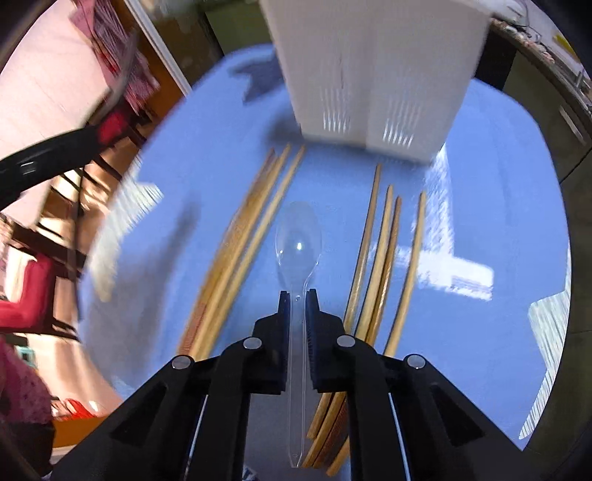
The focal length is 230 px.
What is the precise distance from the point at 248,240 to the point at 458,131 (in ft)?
0.83

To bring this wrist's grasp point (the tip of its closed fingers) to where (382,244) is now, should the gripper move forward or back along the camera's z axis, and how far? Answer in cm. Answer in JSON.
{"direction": "forward", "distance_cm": 3.2}

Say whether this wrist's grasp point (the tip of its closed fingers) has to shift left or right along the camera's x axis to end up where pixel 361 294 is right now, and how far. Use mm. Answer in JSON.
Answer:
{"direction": "right", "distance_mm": 47}

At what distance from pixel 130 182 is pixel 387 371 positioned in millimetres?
346

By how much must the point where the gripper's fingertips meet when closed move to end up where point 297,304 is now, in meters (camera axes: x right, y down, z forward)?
(0.001, 0.004, 0.021)

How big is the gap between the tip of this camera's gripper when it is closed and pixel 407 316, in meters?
0.08

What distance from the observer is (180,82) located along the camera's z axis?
0.78 metres

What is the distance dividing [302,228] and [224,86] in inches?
11.09

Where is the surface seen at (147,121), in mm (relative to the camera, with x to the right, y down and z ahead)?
(-939, -785, 1086)

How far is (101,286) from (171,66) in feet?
3.38

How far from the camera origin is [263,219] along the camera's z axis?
0.612 feet

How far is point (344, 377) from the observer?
65mm

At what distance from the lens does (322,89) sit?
14.4 centimetres

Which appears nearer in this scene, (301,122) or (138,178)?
(301,122)

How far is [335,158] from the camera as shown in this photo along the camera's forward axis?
195 millimetres

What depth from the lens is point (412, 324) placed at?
14.0 centimetres

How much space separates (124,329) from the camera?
7.09 inches

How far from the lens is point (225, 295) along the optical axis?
0.558 ft

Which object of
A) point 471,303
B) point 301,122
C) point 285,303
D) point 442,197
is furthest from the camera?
point 301,122

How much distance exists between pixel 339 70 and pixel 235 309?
0.19 metres

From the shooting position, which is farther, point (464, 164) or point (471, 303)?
point (464, 164)

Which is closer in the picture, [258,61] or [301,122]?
[301,122]

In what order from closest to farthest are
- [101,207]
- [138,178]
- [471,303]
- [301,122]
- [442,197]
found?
1. [471,303]
2. [442,197]
3. [301,122]
4. [138,178]
5. [101,207]

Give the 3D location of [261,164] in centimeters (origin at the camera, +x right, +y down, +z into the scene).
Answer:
(-3.1, -7.6, 20.8)

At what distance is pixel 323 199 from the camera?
0.603 ft

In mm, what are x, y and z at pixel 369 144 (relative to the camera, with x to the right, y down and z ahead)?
(69, -91, 187)

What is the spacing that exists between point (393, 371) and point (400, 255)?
0.11 metres
